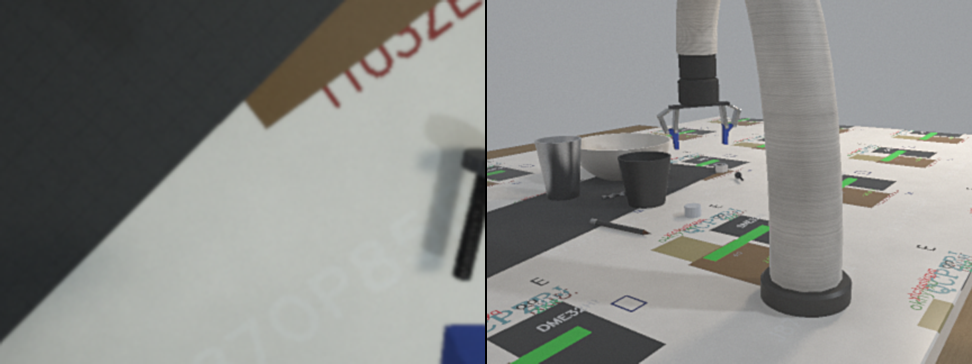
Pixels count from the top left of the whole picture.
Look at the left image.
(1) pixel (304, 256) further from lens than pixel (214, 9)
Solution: Yes
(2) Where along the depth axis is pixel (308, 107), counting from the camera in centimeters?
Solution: Approximately 16.0 centimetres
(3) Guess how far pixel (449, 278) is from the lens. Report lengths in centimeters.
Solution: Approximately 17.9 centimetres
